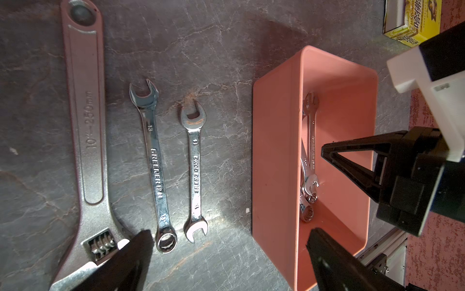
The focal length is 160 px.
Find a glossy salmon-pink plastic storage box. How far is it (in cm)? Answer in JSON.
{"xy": [346, 85], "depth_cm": 24.2}
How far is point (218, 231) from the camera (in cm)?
21.3
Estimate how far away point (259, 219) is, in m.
0.21
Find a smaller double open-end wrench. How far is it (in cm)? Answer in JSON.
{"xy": [192, 125], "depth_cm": 17.9}
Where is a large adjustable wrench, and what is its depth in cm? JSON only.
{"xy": [102, 237], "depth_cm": 14.5}
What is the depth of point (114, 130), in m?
0.15
